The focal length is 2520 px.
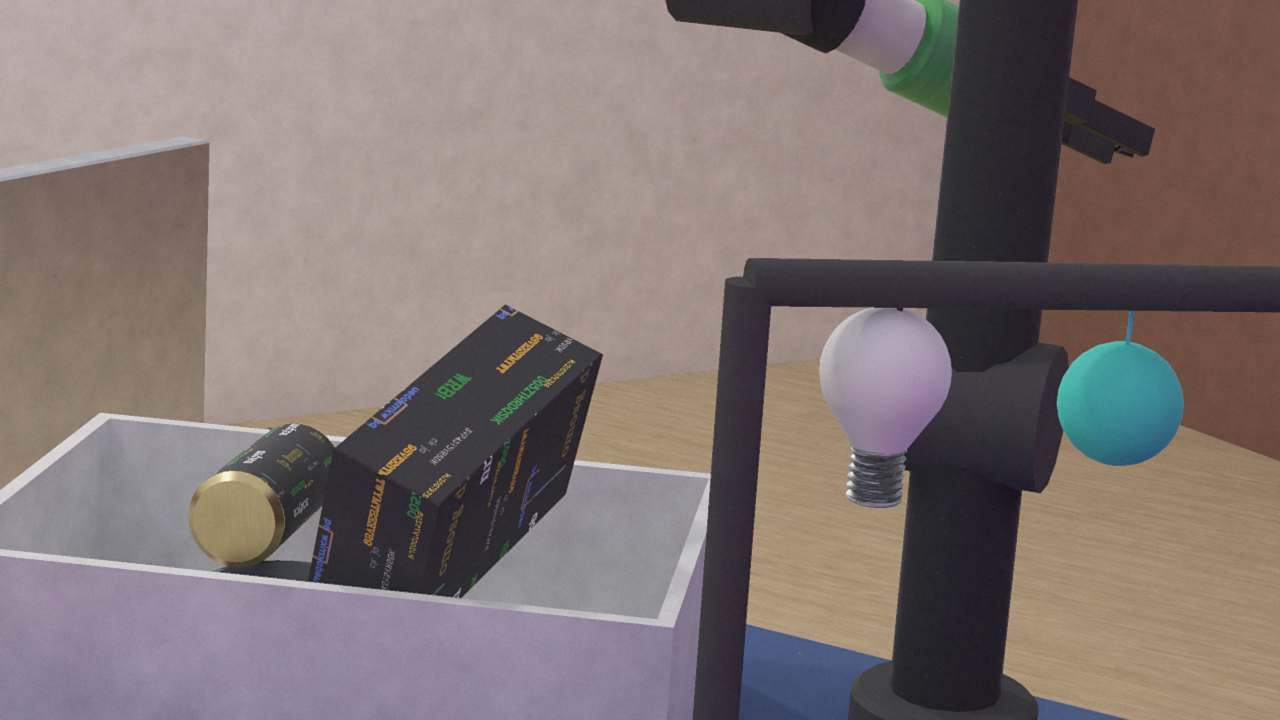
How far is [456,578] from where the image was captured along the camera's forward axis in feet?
4.276

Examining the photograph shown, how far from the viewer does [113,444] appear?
1.512m

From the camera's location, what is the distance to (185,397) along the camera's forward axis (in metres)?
3.937

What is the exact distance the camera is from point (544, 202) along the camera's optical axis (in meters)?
5.239

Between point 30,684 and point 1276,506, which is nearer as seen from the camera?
point 30,684

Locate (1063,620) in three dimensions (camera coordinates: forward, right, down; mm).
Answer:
(4161, 700, 431)

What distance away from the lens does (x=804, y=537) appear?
449.5 centimetres

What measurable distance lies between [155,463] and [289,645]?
0.293m

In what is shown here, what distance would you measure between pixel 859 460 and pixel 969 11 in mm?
292

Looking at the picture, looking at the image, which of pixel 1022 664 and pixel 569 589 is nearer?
pixel 569 589

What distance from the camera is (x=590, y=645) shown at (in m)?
1.233

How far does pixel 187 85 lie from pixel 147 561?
3.311m

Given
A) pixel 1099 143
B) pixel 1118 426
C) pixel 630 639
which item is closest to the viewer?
pixel 1118 426

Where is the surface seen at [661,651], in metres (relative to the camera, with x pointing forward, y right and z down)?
(1.229, 0.010, 0.142)

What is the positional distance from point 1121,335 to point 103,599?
4465 mm

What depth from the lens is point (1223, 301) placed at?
1135 millimetres

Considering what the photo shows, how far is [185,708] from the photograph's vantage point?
50.02 inches
